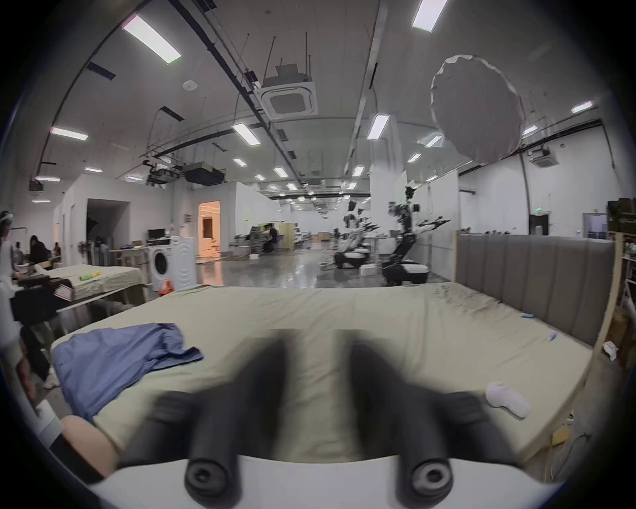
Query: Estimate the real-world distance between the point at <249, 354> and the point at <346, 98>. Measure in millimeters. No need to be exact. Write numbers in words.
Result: six thousand nine hundred sixty-three millimetres
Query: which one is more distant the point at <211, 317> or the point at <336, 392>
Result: the point at <211, 317>
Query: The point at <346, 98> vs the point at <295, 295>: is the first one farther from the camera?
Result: yep
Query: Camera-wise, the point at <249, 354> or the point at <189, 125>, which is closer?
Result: the point at <249, 354>
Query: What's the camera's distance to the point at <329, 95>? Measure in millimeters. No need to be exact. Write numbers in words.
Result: four thousand six hundred fifty-two millimetres
